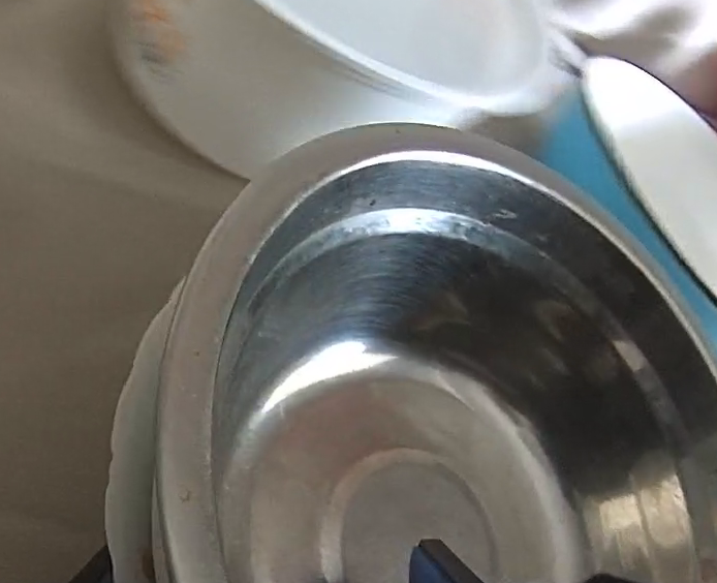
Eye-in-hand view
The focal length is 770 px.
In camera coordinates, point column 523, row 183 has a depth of 17 cm.
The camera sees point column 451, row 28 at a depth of 27 cm.
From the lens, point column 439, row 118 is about 21 cm away.
